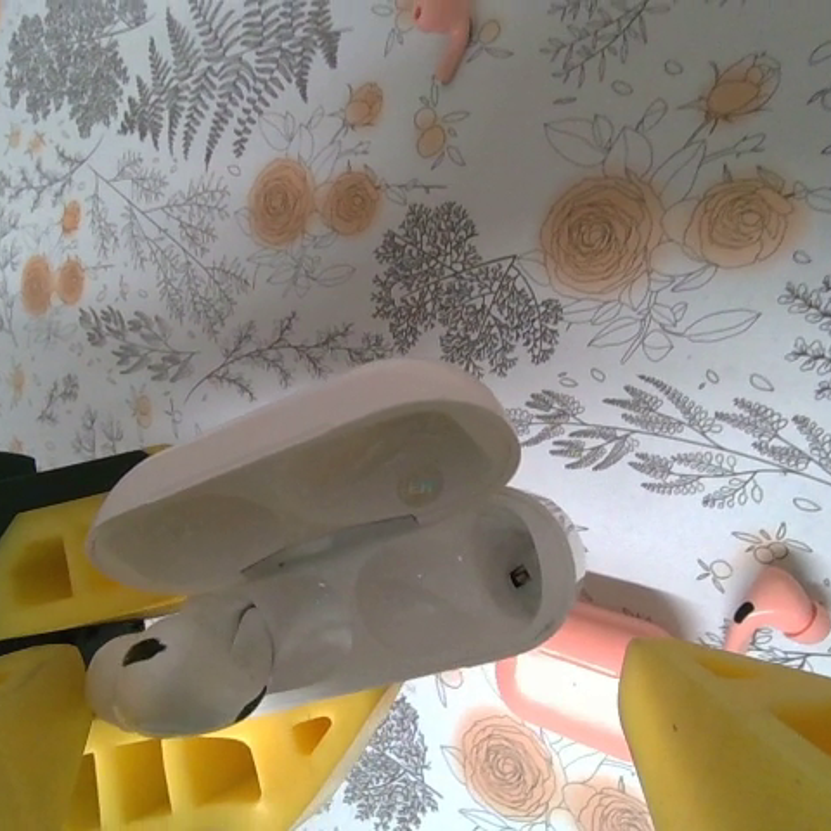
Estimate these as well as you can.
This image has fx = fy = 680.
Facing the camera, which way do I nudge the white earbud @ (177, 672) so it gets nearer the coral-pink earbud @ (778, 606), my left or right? Left.
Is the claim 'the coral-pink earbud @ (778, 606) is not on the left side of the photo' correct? Yes.
